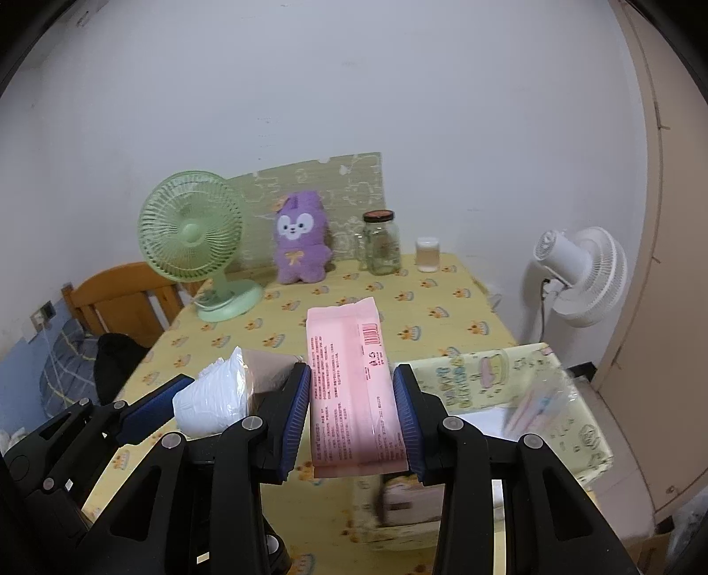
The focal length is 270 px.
Input: Which is farther away in this picture, the pink flat pack seen at <350, 389> or the patterned open box seen at <509, 389>? Answer in JSON.
Output: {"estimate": "patterned open box"}
Input: Can you tell me which is farther away, the surface at <349, 455> or the white fan seen at <580, 274>? Answer in JSON.
Output: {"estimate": "white fan seen at <580, 274>"}
Input: What's the range from the camera to the surface at <328, 504>, in cm? Answer in JSON.
Output: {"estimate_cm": 21.3}
